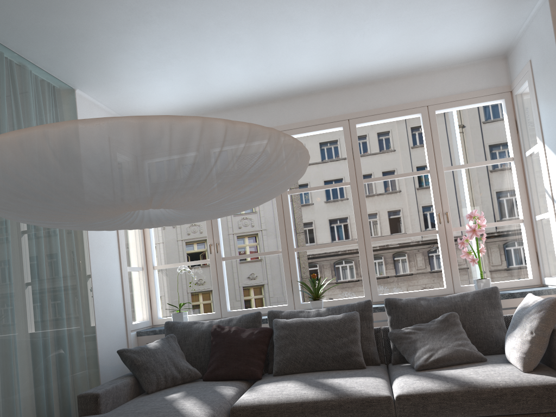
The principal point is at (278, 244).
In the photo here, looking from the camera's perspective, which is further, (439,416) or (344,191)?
(344,191)

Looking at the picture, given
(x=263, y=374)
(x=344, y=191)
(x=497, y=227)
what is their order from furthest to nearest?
(x=344, y=191), (x=497, y=227), (x=263, y=374)

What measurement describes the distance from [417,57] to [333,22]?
1049mm

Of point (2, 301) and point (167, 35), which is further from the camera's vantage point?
point (167, 35)

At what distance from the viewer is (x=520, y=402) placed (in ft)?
8.32

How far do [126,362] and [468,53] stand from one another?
3.64 meters

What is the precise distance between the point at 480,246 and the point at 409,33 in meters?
51.1

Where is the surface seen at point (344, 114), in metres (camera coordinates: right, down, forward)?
(0.60, -1.17, 4.32)

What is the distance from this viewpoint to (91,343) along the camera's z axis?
356 cm

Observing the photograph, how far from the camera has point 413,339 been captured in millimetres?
3274

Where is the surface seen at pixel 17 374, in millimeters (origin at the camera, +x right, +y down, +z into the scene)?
(-1519, 756, 2796)

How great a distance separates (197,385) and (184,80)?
236 centimetres

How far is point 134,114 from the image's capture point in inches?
175

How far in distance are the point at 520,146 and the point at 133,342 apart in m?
3.70

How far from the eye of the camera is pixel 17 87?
312 centimetres

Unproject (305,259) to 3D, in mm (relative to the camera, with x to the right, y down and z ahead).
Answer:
(3424, 1898, 59966)

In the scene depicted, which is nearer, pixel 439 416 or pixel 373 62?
pixel 439 416

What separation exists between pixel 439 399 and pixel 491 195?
5242 centimetres

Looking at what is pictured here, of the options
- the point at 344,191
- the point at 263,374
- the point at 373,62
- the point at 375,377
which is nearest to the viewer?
the point at 375,377

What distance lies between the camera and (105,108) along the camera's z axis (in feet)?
13.8

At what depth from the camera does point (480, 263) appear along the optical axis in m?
3.89

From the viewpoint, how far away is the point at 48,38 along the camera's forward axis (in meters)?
3.02

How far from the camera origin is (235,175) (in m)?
1.73
